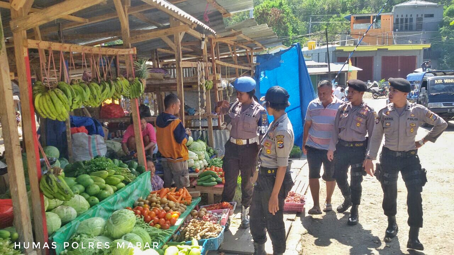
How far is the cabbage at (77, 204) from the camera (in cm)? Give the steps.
Opposite edges: (64, 201), (82, 213)
Real span ≈ 23.6 cm
Apparent span = √((82 − 64)² + (213 − 201)²) = 22 px
Focal length ≈ 340 px
Depth = focal length × real span ÷ apparent span = 340 × 23.6 ÷ 22 = 364.7 cm
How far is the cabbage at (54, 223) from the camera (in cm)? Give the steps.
Opposite edges: (48, 211), (51, 235)
Real span ≈ 22.8 cm
Apparent span = √((51 − 48)² + (235 − 211)²) = 24 px
Depth = focal length × real span ÷ apparent span = 340 × 22.8 ÷ 24 = 323.0 cm
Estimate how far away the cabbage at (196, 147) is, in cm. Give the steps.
Opposite edges: (188, 147), (204, 146)
Real span ≈ 31.0 cm
Apparent span = √((204 − 188)² + (147 − 146)²) = 16 px
Depth = focal length × real span ÷ apparent span = 340 × 31.0 ÷ 16 = 658.8 cm
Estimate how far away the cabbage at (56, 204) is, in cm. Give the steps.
Opposite edges: (48, 201), (63, 201)
Real span ≈ 15.8 cm
Apparent span = 63 − 48 = 15 px
Depth = focal length × real span ÷ apparent span = 340 × 15.8 ÷ 15 = 358.1 cm
